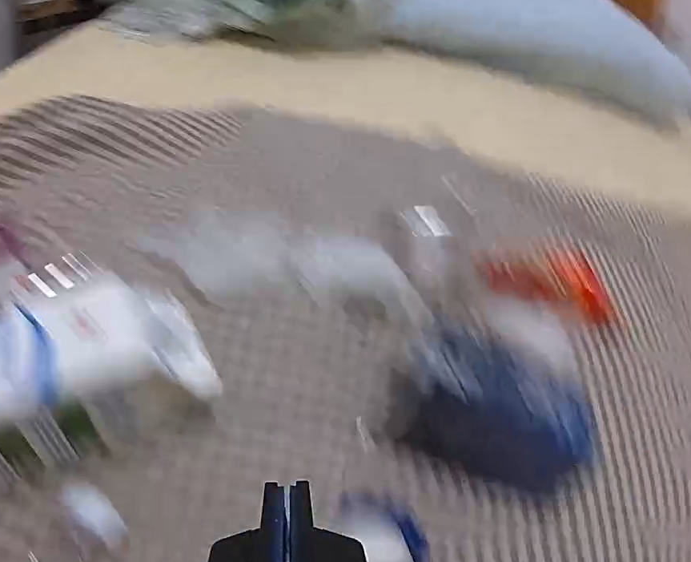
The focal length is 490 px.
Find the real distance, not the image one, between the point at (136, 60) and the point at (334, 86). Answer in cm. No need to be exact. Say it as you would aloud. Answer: thirty-six centimetres
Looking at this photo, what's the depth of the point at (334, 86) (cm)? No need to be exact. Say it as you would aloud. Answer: seventy-seven centimetres
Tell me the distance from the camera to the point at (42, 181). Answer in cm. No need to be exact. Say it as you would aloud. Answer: forty-three centimetres
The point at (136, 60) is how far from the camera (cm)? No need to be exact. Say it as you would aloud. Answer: seventy-eight centimetres
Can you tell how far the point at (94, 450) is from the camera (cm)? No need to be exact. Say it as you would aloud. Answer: twenty-three centimetres
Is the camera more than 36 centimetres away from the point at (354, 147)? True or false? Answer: true
